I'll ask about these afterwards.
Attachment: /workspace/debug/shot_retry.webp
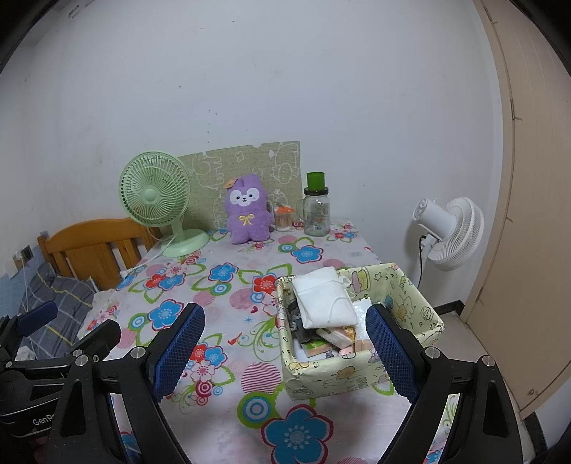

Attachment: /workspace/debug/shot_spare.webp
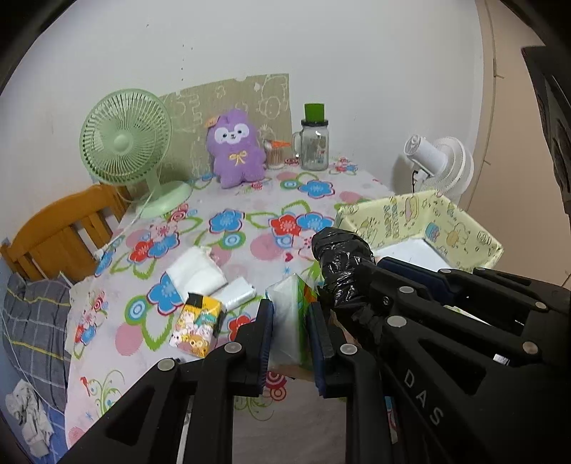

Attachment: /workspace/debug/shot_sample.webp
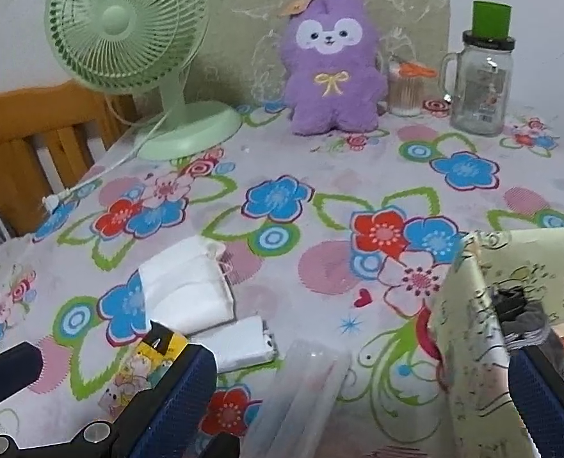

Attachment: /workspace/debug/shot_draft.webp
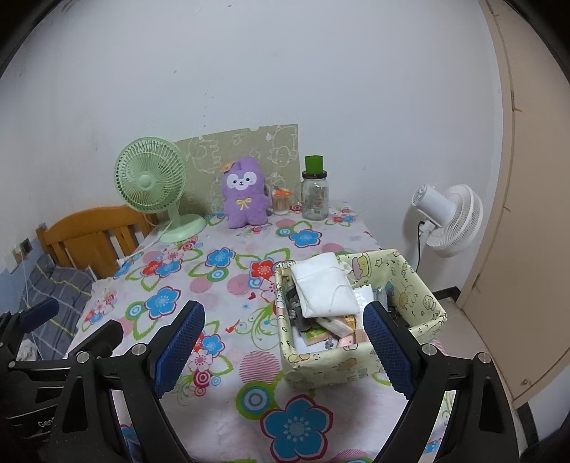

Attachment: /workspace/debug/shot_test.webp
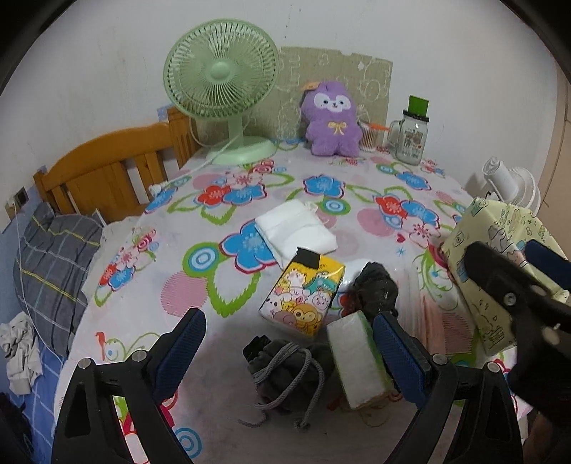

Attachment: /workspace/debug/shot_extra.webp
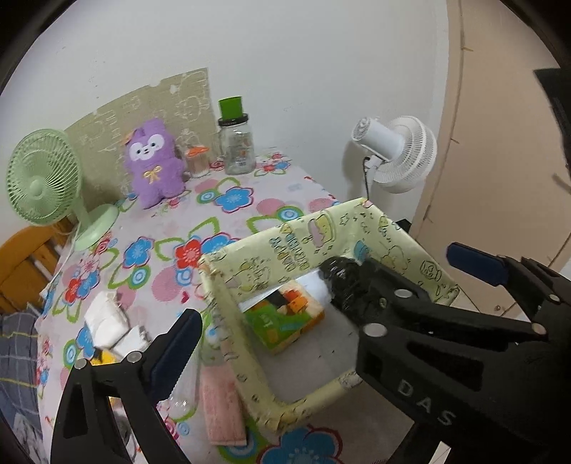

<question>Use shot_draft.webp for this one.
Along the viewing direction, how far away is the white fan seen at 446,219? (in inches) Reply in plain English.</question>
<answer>The camera's distance to the white fan seen at 446,219 comes out to 23.9 in.</answer>
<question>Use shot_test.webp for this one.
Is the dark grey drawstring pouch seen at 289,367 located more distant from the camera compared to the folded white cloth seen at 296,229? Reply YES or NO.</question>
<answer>NO</answer>
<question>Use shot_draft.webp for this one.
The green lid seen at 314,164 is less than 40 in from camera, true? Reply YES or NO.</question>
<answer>YES</answer>
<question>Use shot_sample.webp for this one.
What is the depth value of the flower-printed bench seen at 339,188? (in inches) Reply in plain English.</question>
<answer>The camera is separated from the flower-printed bench seen at 339,188 by 16.6 in.</answer>
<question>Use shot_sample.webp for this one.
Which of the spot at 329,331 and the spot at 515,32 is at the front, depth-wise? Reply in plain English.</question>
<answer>Between the spot at 515,32 and the spot at 329,331, the nearer to the camera turns out to be the spot at 329,331.</answer>
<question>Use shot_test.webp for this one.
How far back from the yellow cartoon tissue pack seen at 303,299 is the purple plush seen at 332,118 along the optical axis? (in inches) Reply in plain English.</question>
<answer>From the camera, the purple plush seen at 332,118 is more distant than the yellow cartoon tissue pack seen at 303,299 by 10.1 in.</answer>
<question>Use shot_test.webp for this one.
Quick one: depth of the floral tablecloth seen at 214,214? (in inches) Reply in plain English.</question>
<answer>The camera's distance to the floral tablecloth seen at 214,214 comes out to 12.2 in.</answer>
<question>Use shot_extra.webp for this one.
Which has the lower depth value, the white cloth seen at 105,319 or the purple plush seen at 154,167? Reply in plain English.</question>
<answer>Checking the white cloth seen at 105,319 against the purple plush seen at 154,167, the one with less depth is the white cloth.</answer>
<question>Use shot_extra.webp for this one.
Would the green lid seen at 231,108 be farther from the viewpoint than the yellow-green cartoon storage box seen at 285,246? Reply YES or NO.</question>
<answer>YES</answer>
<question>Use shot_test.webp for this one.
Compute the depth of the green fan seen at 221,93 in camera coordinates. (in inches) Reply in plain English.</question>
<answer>The camera sees the green fan seen at 221,93 at a depth of 12.0 in.</answer>
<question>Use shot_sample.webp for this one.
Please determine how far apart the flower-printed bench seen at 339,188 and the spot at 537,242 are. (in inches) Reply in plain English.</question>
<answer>The straight-line distance between the flower-printed bench seen at 339,188 and the spot at 537,242 is 10.1 in.</answer>
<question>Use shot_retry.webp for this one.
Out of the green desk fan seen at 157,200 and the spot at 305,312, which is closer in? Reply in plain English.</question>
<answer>Looking at the green desk fan seen at 157,200 and the spot at 305,312, what sits nearer the lens is the spot at 305,312.</answer>
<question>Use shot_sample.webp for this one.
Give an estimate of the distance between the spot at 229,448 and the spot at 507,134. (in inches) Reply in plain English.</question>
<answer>distance from the spot at 229,448 to the spot at 507,134 is roughly 21.4 in</answer>
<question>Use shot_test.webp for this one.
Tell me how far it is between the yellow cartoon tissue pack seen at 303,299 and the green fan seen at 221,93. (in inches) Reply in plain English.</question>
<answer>Straight-line distance, the yellow cartoon tissue pack seen at 303,299 to the green fan seen at 221,93: 14.5 in.</answer>
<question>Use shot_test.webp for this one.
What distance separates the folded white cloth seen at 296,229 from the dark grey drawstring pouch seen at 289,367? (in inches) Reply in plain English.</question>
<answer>A straight line from the folded white cloth seen at 296,229 to the dark grey drawstring pouch seen at 289,367 would be 6.1 in long.</answer>
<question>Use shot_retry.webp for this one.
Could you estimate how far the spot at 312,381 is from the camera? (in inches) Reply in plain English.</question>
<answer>The camera sees the spot at 312,381 at a depth of 7.3 in.</answer>
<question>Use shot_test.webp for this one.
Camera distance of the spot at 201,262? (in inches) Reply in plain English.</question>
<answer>The spot at 201,262 has a depth from the camera of 9.6 in.</answer>
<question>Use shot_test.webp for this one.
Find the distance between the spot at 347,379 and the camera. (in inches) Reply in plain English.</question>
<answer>The depth of the spot at 347,379 is 3.8 in.</answer>
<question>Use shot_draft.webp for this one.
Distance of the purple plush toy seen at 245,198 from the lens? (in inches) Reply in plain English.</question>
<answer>The camera's distance to the purple plush toy seen at 245,198 comes out to 24.4 in.</answer>
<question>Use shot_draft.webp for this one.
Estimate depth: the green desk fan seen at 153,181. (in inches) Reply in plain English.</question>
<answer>The range from the camera to the green desk fan seen at 153,181 is 18.6 in.</answer>
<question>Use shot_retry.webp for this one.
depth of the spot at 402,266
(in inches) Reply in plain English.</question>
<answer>The spot at 402,266 has a depth from the camera of 35.8 in.</answer>
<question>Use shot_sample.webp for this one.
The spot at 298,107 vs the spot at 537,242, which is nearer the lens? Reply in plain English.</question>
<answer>Of the spot at 298,107 and the spot at 537,242, the one in front from the camera's view is the spot at 537,242.</answer>
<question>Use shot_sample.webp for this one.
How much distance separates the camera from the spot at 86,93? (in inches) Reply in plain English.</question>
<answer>Judging by eye, the spot at 86,93 is 25.1 in from the camera.</answer>
